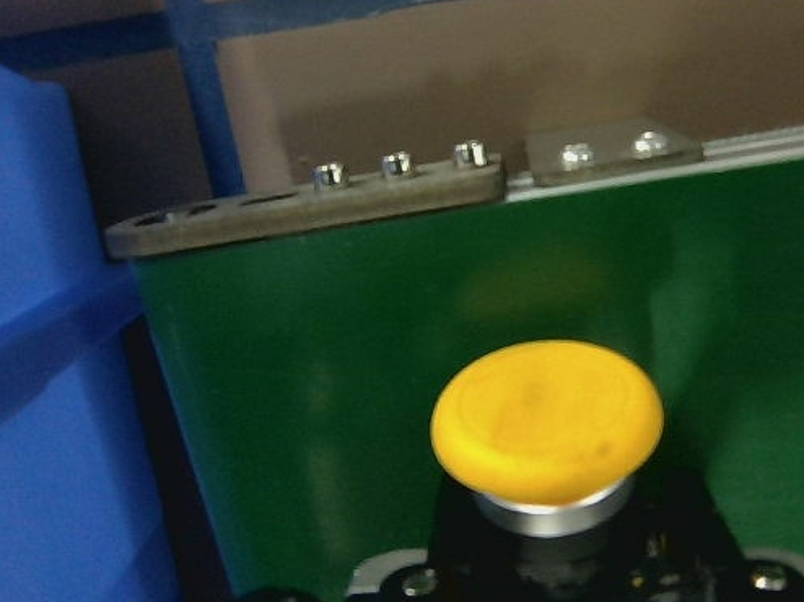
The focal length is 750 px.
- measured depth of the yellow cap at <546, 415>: 0.138 m
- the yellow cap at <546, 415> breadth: 0.043 m
